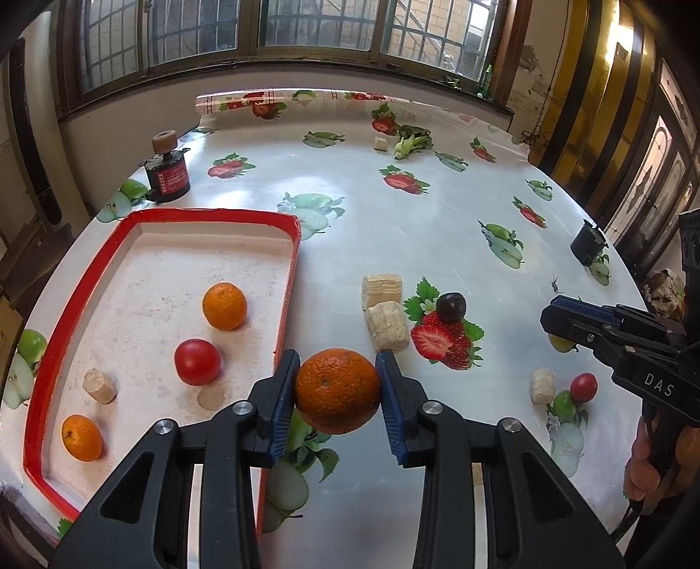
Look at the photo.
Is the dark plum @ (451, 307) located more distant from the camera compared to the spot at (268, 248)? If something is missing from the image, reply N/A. No
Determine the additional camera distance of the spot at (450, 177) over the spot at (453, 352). The spot at (450, 177) is farther by 0.216 m.
